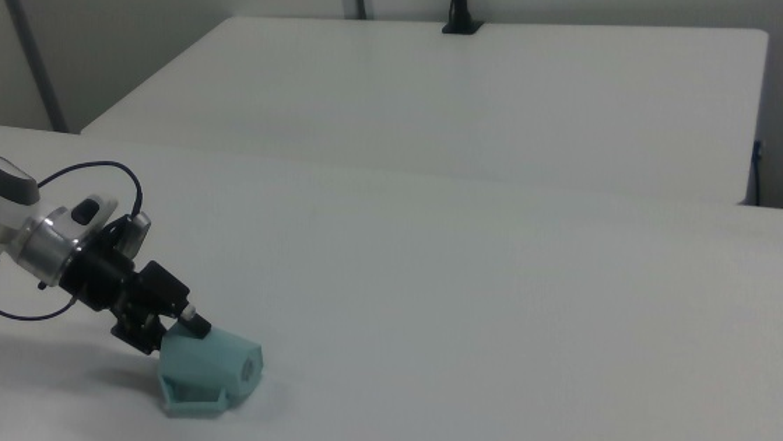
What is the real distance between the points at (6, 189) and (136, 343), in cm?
26.2
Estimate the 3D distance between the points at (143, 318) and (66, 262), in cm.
11.2
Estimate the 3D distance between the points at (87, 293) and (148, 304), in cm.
7.3
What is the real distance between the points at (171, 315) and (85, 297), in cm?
10.4
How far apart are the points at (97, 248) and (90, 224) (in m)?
0.031
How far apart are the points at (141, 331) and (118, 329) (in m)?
0.044
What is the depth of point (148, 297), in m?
1.007
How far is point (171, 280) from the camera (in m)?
0.991
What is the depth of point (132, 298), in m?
1.005
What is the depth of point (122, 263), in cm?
101.0
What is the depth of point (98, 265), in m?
0.996
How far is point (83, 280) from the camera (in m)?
0.992
